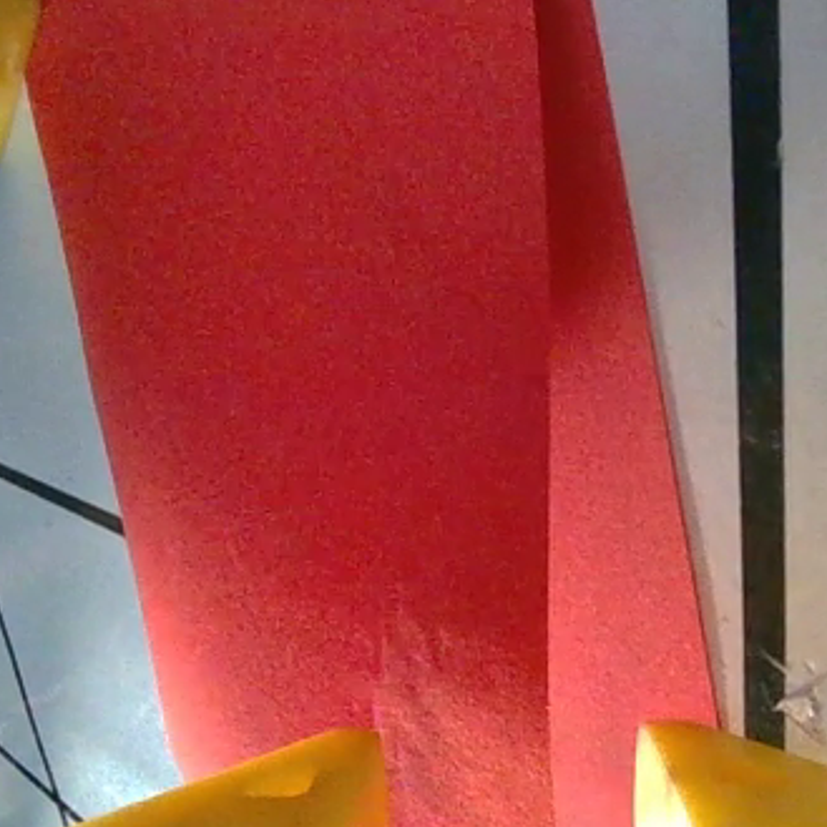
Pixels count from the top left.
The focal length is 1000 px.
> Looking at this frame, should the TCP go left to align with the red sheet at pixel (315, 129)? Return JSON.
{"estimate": true}
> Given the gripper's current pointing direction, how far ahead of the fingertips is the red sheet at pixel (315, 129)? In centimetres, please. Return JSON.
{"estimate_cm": 3.6}
